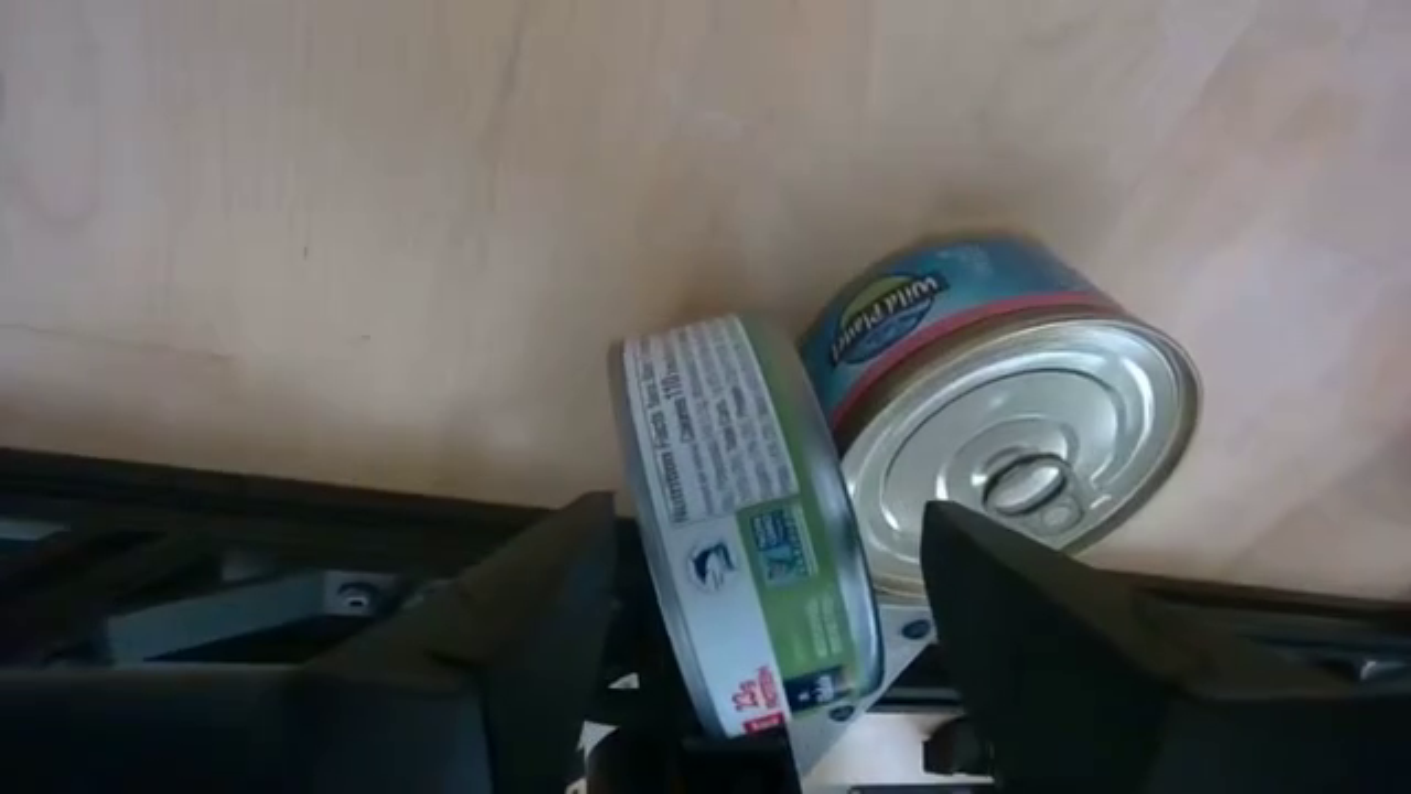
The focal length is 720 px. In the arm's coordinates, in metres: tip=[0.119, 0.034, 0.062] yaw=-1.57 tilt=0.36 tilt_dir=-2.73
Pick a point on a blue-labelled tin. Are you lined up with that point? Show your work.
Blue-labelled tin: pixel (1015, 409)
Spot straight below the gripper: (779, 512)
Offset right in the image ≈ 0.057 m
Offset up in the image ≈ -0.011 m (measured parallel to the ground, though from here the point appears above the landing spot)
Image right, in the arm's axes = (cos(yaw), sin(yaw)) = (cos(-1.57), sin(-1.57)) = (0.001, -1.000)
Image up, in the arm's axes = (-sin(yaw), cos(yaw)) = (1.000, 0.001)
Move = offset right × image right + offset up × image up = 0.057 × (0.001, -1.000) + (-0.011) × (1.000, 0.001) = (-0.011, -0.057) m
Goal = tip + move = (0.119, 0.034) + (-0.011, -0.057) = (0.108, -0.023) m
Length of the move = √((-0.011)² + (-0.057)²) = 0.058 m
Lined up (within 0.02 m)? 0.058 ≥ 0.02, so no
